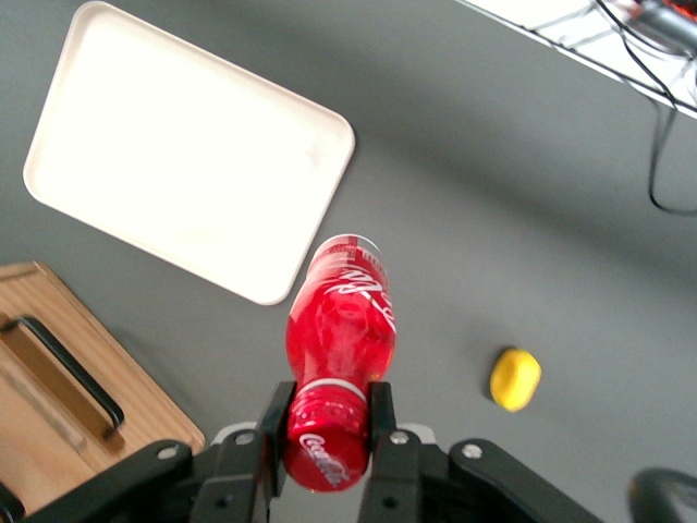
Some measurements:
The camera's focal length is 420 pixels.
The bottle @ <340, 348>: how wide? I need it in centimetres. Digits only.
4.0

